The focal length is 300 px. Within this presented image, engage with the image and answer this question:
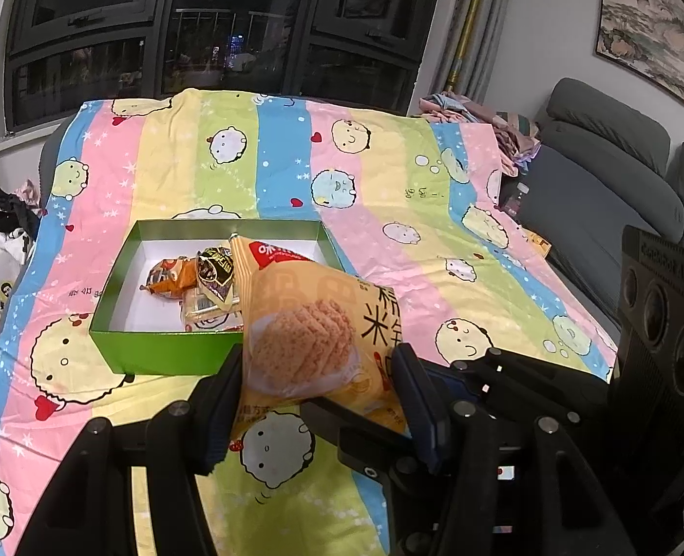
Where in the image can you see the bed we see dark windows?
(227, 29)

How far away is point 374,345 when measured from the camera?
4.55 inches

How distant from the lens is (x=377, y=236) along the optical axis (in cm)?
55.8

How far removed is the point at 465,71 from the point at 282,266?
1502 mm

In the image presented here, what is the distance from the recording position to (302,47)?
939 millimetres

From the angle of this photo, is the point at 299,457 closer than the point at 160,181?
Yes

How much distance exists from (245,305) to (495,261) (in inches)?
24.56

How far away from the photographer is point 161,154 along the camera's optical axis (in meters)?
0.445

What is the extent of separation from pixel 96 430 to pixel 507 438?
117 millimetres

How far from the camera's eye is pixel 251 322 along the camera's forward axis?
100 millimetres

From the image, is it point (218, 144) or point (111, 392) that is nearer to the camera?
point (111, 392)

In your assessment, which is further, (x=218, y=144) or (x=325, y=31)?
(x=325, y=31)

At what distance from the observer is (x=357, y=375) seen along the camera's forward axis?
99mm

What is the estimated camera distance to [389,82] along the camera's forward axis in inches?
53.45

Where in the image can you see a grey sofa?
(617, 165)

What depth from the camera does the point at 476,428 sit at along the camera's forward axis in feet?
0.220

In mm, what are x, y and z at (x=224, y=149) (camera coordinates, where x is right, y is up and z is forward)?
(-224, 248, 508)

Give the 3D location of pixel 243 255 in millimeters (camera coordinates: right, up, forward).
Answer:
(-41, 9, 119)

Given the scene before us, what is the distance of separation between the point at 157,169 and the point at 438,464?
580 mm

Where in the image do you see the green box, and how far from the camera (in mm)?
(163, 349), 229 mm
